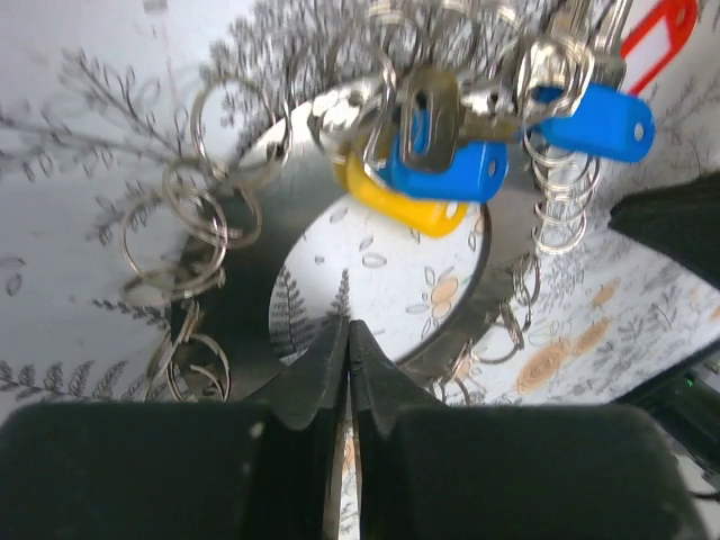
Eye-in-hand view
Q1. How far does the spot at pixel 701,429 lie from the point of view of this shot?
A1. 408 millimetres

Q2. Give me the range from the camera to the spot at pixel 203,176.
A2. 100 millimetres

Q3. Estimate depth: the spot at pixel 712,248.
A3. 169 millimetres

